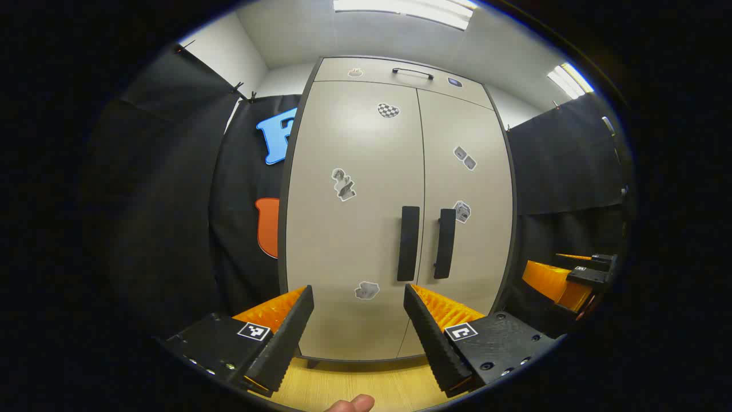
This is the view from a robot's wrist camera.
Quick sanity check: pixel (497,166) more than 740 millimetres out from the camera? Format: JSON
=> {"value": false}
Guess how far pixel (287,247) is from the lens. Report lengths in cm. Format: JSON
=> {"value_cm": 29.8}
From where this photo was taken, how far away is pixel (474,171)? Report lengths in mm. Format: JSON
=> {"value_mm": 330}
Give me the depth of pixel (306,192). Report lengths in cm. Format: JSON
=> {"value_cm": 30.5}
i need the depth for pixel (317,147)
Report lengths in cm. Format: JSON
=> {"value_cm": 31.1}
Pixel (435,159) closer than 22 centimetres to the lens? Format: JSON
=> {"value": false}
